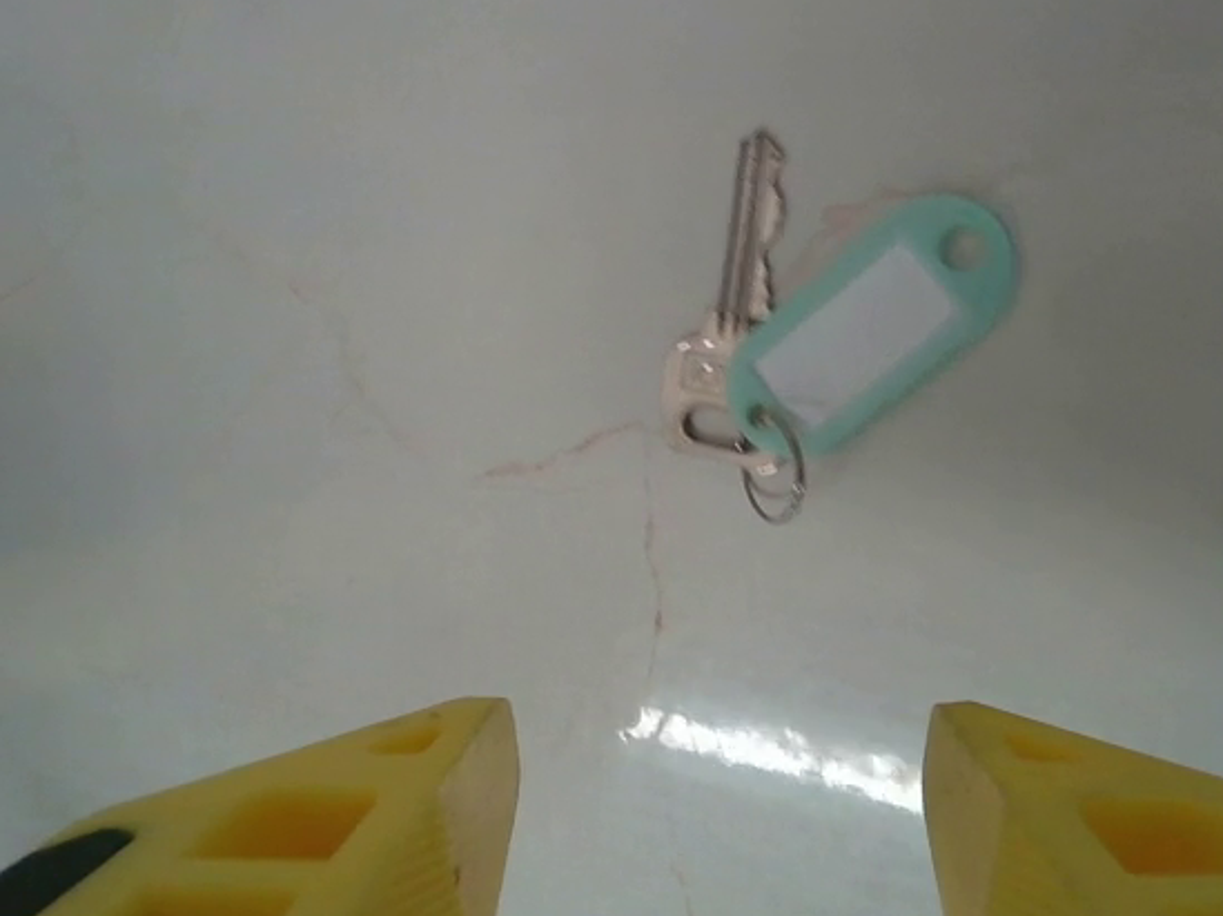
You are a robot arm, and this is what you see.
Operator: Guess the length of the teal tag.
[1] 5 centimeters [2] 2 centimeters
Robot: 1
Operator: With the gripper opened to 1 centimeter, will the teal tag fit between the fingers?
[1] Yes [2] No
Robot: 2
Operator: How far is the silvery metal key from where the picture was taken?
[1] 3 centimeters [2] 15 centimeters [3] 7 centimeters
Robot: 2
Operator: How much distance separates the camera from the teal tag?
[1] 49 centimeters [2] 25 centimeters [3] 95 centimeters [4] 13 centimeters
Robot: 4
